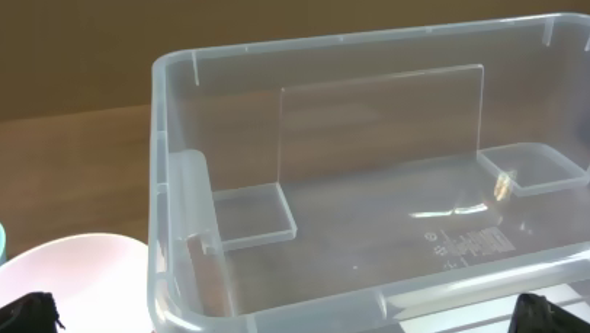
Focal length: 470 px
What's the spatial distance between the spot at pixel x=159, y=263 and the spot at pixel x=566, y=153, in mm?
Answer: roughly 429 millimetres
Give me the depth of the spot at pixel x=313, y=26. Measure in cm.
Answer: roughly 60.0 centimetres
